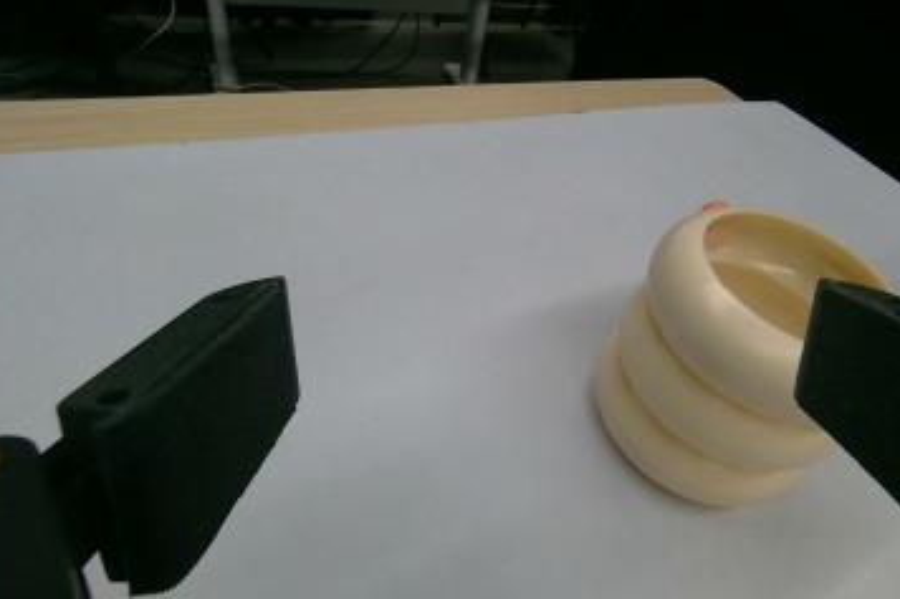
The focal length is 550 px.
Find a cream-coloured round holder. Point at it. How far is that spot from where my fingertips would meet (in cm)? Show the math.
Where the fingertips would meet: at (560, 327), depth ≈ 11.2 cm
Cream-coloured round holder: at (706, 420), depth ≈ 20.3 cm
Forward = object depth - fingertip depth = 20.3 - 11.2 = 9.1 cm
Right of the fingertips ≈ 6.3 cm
Down from the fingertips ≈ 4.0 cm
Straight-line distance = √(forward² + right² + down²) = √(9.1² + 6.3² + 4.0²) = 11.8 cm
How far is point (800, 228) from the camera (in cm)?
23.7
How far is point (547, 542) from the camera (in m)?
0.217
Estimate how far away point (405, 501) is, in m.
0.216
